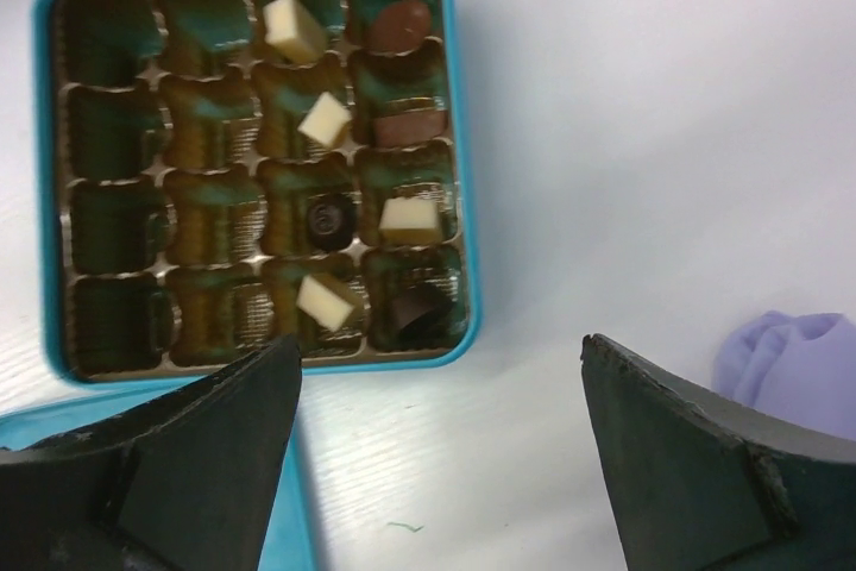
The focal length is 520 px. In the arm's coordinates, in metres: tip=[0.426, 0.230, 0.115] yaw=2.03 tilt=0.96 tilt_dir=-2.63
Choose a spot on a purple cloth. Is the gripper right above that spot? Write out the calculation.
Purple cloth: pixel (801, 368)
Going straight down, the gripper lands at: (452, 337)
Gap right in the image ~ 0.124 m
Gap up in the image ~ -0.009 m
Image right, in the arm's axes = (cos(yaw), sin(yaw)) = (cos(2.03), sin(2.03)) = (-0.443, 0.896)
Image up, in the arm's axes = (-sin(yaw), cos(yaw)) = (-0.896, -0.443)
Move = gap right * image right + gap up * image up = 0.124 * (-0.443, 0.896) + (-0.009) * (-0.896, -0.443) = (-0.047, 0.115) m
Goal = tip + move = (0.426, 0.230) + (-0.047, 0.115) = (0.379, 0.345) m
Distance to move = sqrt((-0.047)**2 + 0.115**2) = 0.124 m
Lined up (within 0.02 m)? 0.124 >= 0.02, so no
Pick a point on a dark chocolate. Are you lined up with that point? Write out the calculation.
Dark chocolate: pixel (420, 306)
Going straight down, the gripper lands at: (452, 337)
Gap right in the image ~ -0.014 m
Gap up in the image ~ 0.014 m
Image right, in the arm's axes = (cos(yaw), sin(yaw)) = (cos(2.03), sin(2.03)) = (-0.443, 0.896)
Image up, in the arm's axes = (-sin(yaw), cos(yaw)) = (-0.896, -0.443)
Move = gap right * image right + gap up * image up = -0.014 * (-0.443, 0.896) + 0.014 * (-0.896, -0.443) = (-0.006, -0.019) m
Goal = tip + move = (0.426, 0.230) + (-0.006, -0.019) = (0.420, 0.211) m
Distance to move = sqrt((-0.006)**2 + (-0.019)**2) = 0.01992 m
Lined up (within 0.02 m)? 0.01992 < 0.02, so yes
